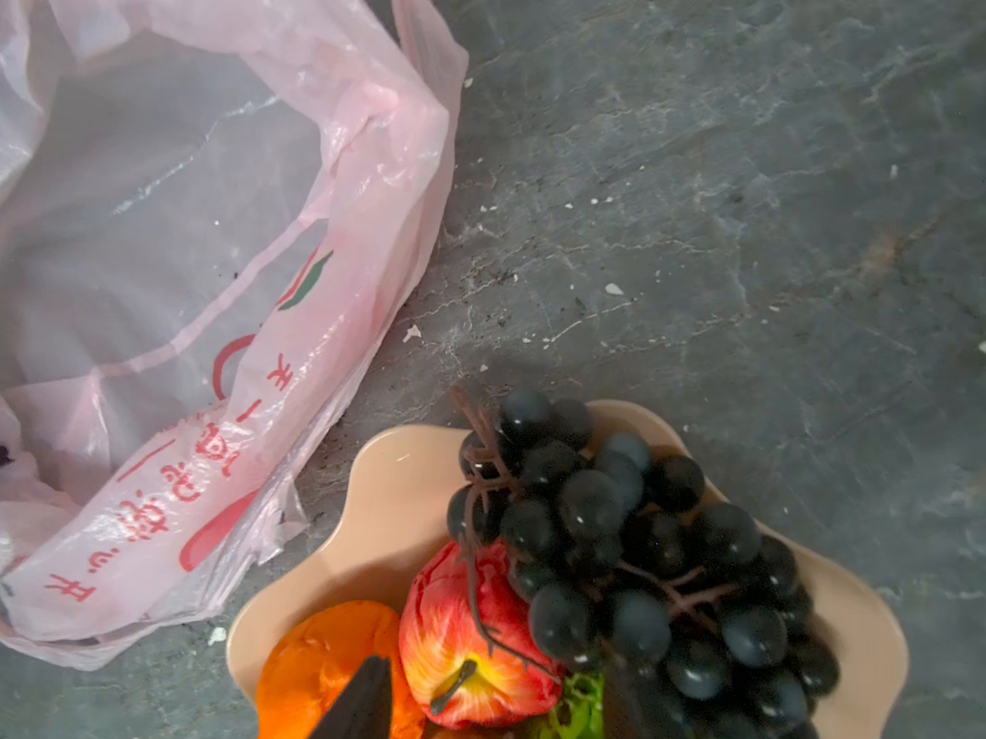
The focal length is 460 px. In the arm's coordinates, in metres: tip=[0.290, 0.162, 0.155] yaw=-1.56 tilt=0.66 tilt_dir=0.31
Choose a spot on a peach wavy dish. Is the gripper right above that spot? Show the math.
Peach wavy dish: pixel (380, 514)
Going straight down, the gripper lands at: (520, 630)
Offset right in the picture ~ -0.072 m
Offset up in the picture ~ 0.027 m
Picture right, in the arm's axes = (cos(yaw), sin(yaw)) = (cos(-1.56), sin(-1.56)) = (0.011, -1.000)
Picture up, in the arm's axes = (-sin(yaw), cos(yaw)) = (1.000, 0.011)
Move = offset right * picture right + offset up * picture up = -0.072 * (0.011, -1.000) + 0.027 * (1.000, 0.011) = (0.026, 0.072) m
Target = tip + move = (0.290, 0.162) + (0.026, 0.072) = (0.316, 0.234) m
Length of the move = sqrt(0.026**2 + 0.072**2) = 0.077 m
Lined up (within 0.02 m)? 0.077 >= 0.02, so no
